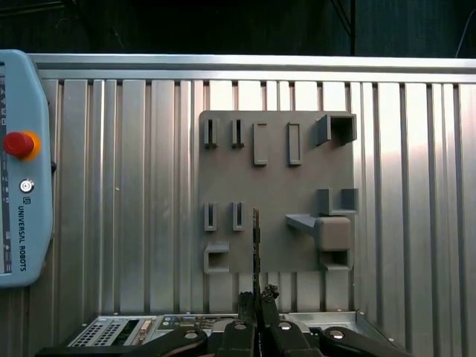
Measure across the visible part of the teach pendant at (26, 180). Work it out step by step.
Real size ≈ 28.4 cm
Edge pixels: (26, 55), (26, 285)
Size in pixels = 285 - 55 = 230 px
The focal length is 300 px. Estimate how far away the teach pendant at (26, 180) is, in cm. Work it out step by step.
Distance from the camera = focal length × real size / size in pixels = 300 × 28.4 / 230 = 37.0 cm
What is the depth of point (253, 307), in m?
0.137
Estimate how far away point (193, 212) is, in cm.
39.6
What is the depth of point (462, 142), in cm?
41.5
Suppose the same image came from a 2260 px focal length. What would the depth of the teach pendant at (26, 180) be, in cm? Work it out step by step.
Distance from the camera = focal length × real size / size in pixels = 2260 × 28.4 / 230 = 279.1 cm
